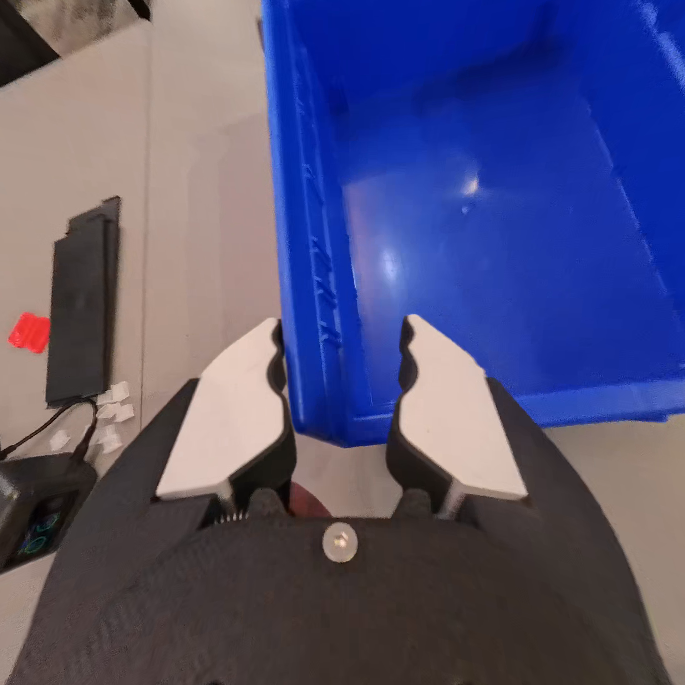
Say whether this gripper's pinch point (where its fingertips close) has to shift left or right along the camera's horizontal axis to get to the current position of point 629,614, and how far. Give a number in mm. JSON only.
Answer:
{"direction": "right", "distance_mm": 44}

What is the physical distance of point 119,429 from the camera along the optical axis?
0.849 feet

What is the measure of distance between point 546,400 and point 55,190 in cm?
53.8

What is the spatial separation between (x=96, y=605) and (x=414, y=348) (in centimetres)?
9.5

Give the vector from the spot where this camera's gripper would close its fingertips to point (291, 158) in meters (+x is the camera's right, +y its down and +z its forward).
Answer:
(-0.025, -0.081, 0.000)

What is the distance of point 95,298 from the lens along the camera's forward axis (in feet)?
0.954

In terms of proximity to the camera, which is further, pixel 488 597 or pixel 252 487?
pixel 252 487

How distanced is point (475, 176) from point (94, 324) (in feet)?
1.200

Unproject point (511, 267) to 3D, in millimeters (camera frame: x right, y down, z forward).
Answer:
(115, -51, 195)

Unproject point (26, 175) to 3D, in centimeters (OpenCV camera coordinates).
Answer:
(-40.8, -21.5, 37.1)

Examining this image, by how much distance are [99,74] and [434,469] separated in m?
0.597

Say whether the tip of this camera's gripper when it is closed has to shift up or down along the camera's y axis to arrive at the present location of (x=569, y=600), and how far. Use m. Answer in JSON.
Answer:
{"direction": "down", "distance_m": 0.051}

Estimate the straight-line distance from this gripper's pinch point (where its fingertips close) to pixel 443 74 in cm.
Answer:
24.7

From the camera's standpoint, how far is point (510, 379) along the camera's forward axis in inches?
7.13

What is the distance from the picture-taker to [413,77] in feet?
0.785

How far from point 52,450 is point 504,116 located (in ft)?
1.590

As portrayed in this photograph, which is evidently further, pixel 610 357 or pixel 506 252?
pixel 506 252

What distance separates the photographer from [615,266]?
18.0cm

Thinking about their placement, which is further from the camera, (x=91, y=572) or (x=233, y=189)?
(x=233, y=189)

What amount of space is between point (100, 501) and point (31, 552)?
0.288 m

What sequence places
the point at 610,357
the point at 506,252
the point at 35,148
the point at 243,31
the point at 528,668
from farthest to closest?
the point at 35,148 → the point at 243,31 → the point at 506,252 → the point at 610,357 → the point at 528,668

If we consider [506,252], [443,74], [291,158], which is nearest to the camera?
[291,158]

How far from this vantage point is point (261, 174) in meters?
0.268

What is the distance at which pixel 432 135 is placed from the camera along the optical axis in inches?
9.08

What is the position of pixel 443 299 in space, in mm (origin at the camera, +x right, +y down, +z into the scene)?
(71, -30, 201)

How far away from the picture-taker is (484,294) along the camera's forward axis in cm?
19.5

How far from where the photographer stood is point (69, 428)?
0.898ft
